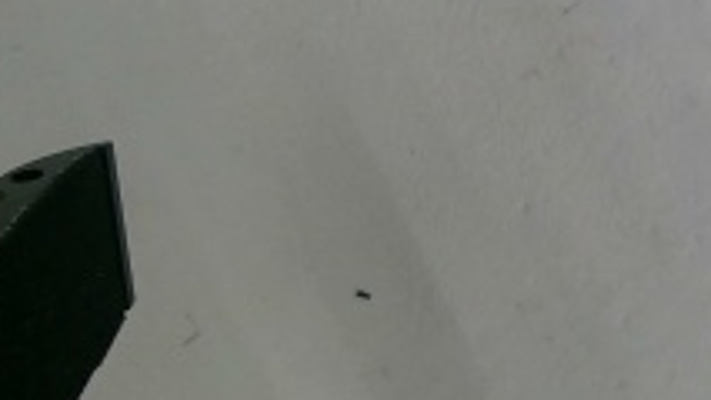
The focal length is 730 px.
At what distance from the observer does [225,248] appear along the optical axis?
202mm

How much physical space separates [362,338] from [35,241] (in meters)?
0.135

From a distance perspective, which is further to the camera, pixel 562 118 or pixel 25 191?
pixel 562 118

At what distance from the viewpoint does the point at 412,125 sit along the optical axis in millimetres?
201

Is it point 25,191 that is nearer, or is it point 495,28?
point 25,191

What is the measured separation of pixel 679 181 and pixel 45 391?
179 mm

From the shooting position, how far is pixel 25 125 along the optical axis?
0.197 meters

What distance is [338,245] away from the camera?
8.00 inches

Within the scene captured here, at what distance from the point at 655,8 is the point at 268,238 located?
12.9 cm

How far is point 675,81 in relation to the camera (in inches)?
8.02

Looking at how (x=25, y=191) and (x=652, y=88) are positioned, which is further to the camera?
(x=652, y=88)

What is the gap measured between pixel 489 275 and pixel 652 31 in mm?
85

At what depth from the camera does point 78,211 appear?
9.0 cm

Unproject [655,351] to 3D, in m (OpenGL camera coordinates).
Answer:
(0.086, -0.043, -0.210)

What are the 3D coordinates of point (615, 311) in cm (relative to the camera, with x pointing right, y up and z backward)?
(7.5, -3.2, -20.8)

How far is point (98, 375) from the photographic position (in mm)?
203

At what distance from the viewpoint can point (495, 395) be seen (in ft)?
0.684

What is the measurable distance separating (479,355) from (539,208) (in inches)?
1.75

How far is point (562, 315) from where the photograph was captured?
20.8cm

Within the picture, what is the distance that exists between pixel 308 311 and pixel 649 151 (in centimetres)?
10.7

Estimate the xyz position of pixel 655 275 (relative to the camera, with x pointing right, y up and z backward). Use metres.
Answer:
(0.087, -0.021, -0.208)
